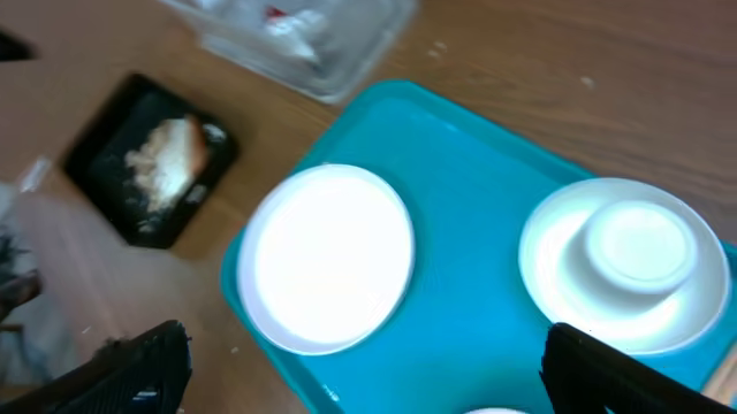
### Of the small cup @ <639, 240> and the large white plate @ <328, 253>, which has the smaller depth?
small cup

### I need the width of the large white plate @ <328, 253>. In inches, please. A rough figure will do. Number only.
7

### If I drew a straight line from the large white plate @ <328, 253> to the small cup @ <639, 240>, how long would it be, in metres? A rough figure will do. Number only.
0.25

